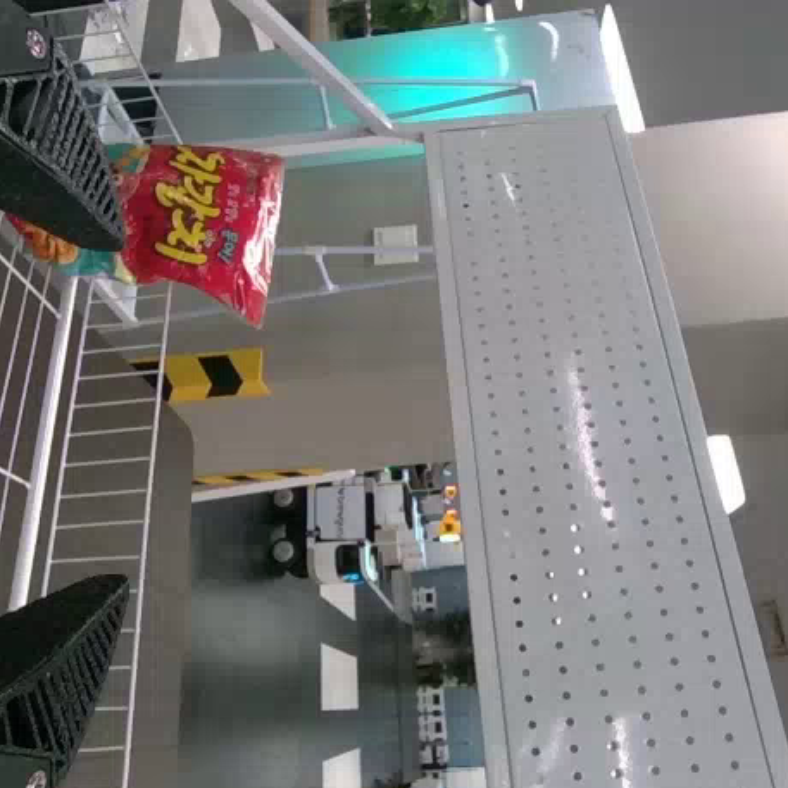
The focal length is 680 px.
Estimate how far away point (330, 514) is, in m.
4.573
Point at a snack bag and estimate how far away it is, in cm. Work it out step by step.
Location: (202, 206)
Edge pixels: (133, 281), (170, 147)
Size in pixels = sqrt((170 - 133)^2 + (281 - 147)^2) = 139 px
True size ≈ 12.2 cm
Distance from the camera = focal length * true size / size in pixels = 680 * 12.2 / 139 = 59.7 cm
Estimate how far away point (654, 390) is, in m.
0.533
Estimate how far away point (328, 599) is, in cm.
606.9
